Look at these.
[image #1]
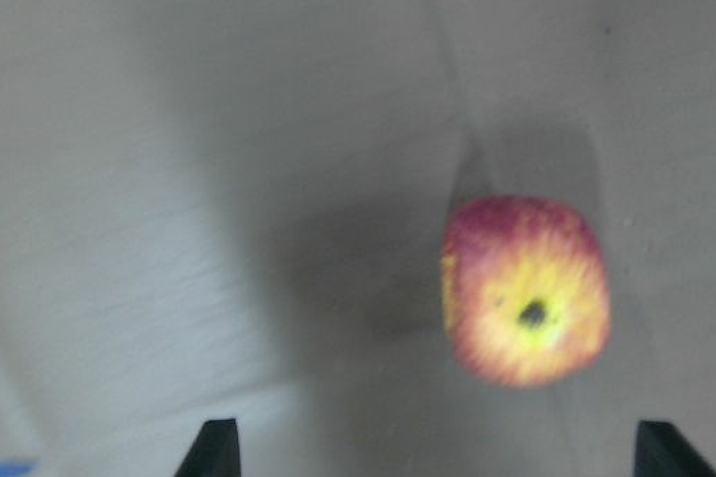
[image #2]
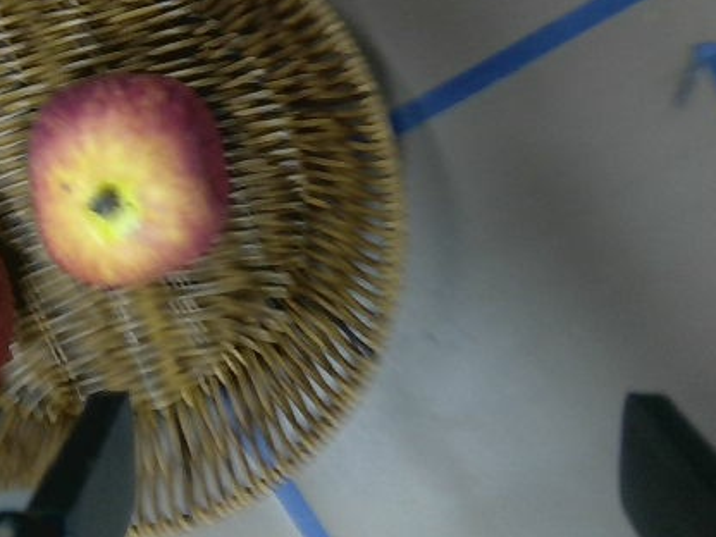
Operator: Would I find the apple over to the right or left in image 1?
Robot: right
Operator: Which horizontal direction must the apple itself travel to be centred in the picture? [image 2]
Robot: right
